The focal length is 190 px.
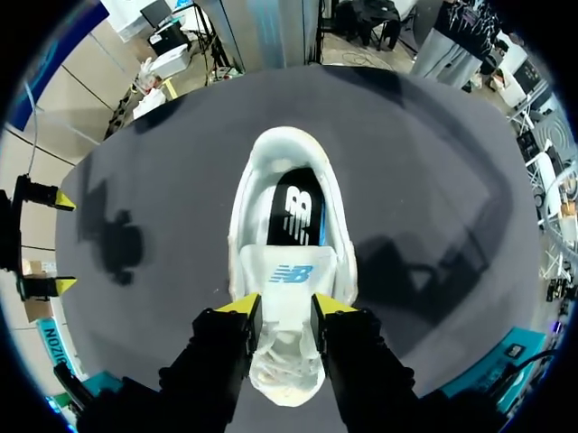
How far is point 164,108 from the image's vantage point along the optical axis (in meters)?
0.28

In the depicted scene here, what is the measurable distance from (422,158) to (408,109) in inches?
3.95

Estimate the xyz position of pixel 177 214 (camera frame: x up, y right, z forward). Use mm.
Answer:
(10, -157, 241)

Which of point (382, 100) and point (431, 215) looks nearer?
point (431, 215)

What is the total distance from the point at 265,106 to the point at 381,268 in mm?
282

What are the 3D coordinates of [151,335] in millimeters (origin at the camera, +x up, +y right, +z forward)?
(-192, -228, 216)

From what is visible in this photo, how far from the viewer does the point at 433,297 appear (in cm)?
19.5

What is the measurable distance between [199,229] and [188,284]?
0.256 ft

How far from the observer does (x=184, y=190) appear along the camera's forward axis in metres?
0.24

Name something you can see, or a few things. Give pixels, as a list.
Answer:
- black insole (297, 212)
- shoe (257, 180)

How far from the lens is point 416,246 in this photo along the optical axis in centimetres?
20.9

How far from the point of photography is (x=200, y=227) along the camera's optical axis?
235mm

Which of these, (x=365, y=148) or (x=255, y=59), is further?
(x=255, y=59)

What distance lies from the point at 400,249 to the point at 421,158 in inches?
5.71

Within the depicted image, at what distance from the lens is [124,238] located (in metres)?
0.24

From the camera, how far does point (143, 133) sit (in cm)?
27.6

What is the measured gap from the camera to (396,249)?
8.32 inches

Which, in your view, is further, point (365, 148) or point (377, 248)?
point (365, 148)
